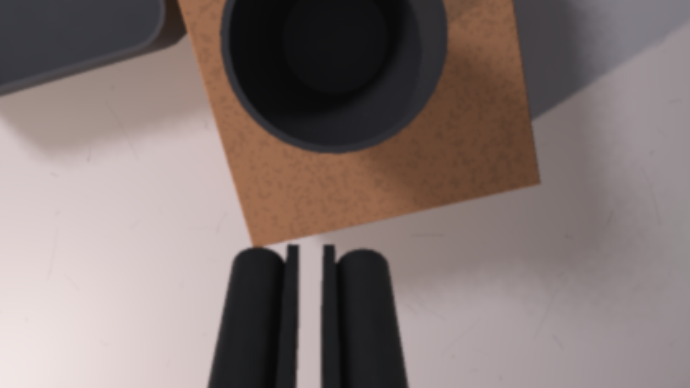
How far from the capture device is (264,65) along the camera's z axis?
229mm

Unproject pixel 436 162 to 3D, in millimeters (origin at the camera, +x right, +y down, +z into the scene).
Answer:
(45, -16, 281)

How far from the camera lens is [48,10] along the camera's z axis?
345mm

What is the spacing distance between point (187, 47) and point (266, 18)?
0.15 m

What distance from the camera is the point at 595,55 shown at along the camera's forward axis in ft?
1.19

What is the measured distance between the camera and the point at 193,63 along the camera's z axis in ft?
1.18

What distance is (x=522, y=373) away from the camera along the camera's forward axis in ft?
1.40

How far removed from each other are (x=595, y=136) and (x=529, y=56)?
0.230ft

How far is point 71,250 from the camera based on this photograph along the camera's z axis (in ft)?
1.30

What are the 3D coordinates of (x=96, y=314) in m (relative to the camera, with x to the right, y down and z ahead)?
(-0.188, 0.091, 0.410)

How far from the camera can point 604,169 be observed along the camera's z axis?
38.3 centimetres

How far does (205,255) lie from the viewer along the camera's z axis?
1.305 feet
